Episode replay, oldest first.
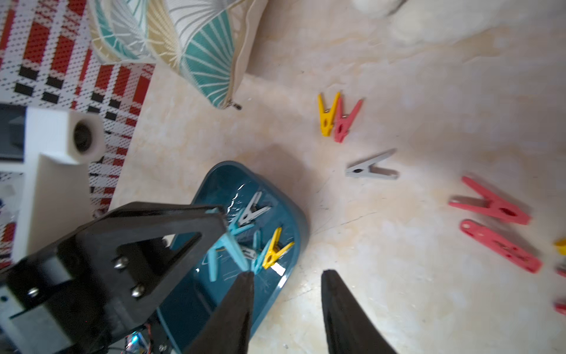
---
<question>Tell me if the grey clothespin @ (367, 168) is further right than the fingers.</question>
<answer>yes</answer>
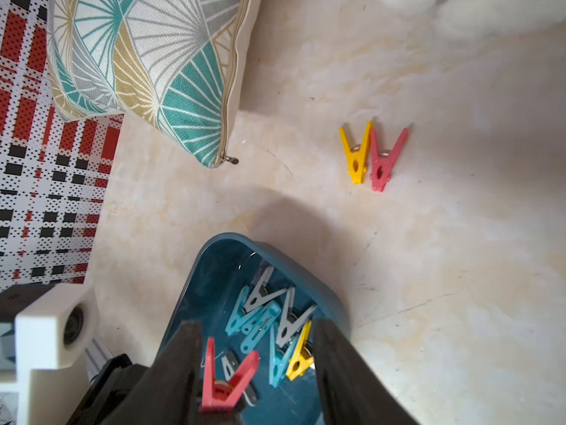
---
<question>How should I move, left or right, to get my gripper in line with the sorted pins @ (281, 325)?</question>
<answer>right</answer>
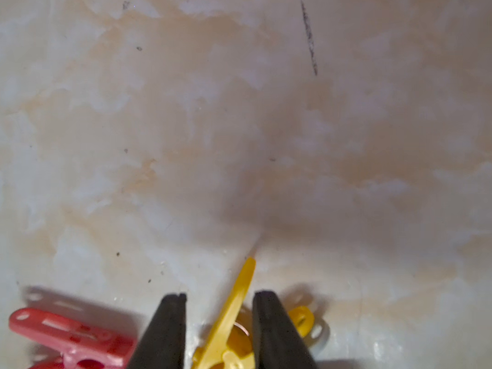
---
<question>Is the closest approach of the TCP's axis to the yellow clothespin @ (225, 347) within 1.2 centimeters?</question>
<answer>no</answer>
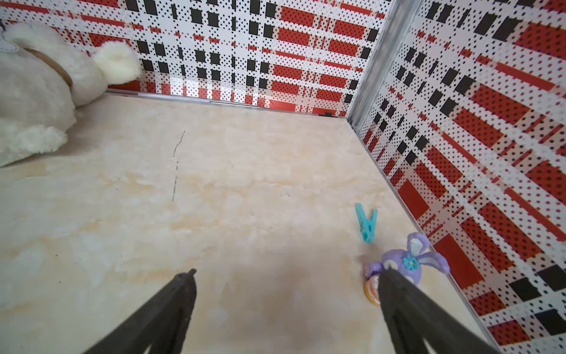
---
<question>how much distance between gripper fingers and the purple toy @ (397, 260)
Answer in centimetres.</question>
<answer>15.3 centimeters</answer>
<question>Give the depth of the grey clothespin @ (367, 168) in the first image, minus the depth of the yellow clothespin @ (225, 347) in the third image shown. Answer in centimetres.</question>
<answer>11.8 centimeters</answer>
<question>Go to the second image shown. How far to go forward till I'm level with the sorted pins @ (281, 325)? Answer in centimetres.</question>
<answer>11.2 centimeters</answer>
